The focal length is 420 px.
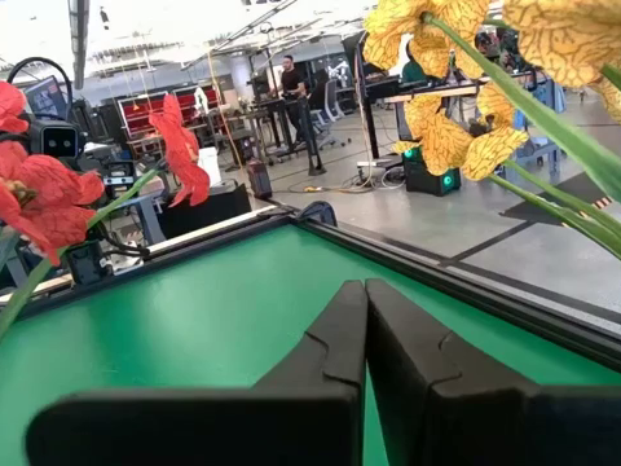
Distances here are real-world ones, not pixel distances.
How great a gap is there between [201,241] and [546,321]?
63.2 cm

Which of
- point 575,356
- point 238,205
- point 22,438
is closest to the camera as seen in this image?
point 575,356

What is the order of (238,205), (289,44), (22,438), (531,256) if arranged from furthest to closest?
(289,44), (238,205), (531,256), (22,438)

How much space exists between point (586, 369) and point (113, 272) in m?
0.70

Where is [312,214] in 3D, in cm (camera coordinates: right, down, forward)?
(0.4, -3.6, 79.5)

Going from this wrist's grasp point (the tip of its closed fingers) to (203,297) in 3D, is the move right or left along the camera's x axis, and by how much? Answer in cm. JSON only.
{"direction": "left", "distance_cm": 16.5}

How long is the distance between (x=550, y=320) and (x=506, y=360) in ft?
0.18

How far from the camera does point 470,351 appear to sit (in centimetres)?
6.7

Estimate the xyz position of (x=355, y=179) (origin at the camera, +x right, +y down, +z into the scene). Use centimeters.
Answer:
(49.9, -60.0, 466.9)

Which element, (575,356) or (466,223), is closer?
(575,356)

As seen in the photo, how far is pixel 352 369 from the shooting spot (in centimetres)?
6.2

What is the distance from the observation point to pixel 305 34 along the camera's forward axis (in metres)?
4.91

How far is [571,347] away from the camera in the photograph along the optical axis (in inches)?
13.08

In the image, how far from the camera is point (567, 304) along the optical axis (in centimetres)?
178.9

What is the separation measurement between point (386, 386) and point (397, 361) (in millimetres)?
11

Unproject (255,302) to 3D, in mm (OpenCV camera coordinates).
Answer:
(-71, 90, 547)

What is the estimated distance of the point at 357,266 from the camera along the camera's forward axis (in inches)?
22.97

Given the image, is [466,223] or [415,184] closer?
[466,223]

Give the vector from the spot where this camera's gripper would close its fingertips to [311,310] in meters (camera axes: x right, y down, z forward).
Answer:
(-0.011, 0.073, 0.386)

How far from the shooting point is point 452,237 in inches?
109.04

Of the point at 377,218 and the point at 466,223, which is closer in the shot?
the point at 466,223

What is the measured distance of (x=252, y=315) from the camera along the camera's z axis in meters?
0.52

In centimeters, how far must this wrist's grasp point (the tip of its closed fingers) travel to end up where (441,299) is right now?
36.9

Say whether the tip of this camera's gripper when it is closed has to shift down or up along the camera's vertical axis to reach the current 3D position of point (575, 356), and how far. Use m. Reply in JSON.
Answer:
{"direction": "down", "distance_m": 0.080}

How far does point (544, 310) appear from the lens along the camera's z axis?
36.9 cm

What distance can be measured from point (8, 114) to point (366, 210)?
3.65 m

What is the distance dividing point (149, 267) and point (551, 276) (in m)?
1.96
